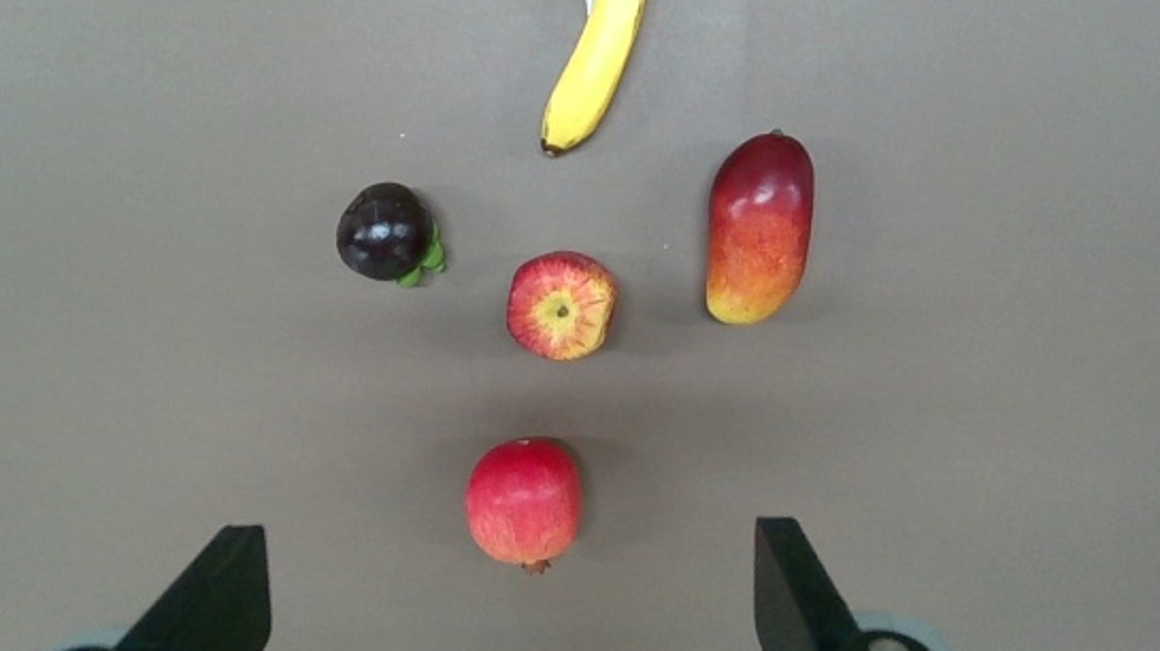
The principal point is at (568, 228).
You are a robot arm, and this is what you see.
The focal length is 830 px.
Report the vector from the camera to the pomegranate as three numbers in mm, with axes x right, y down, z forward.
(-28, 171, 510)
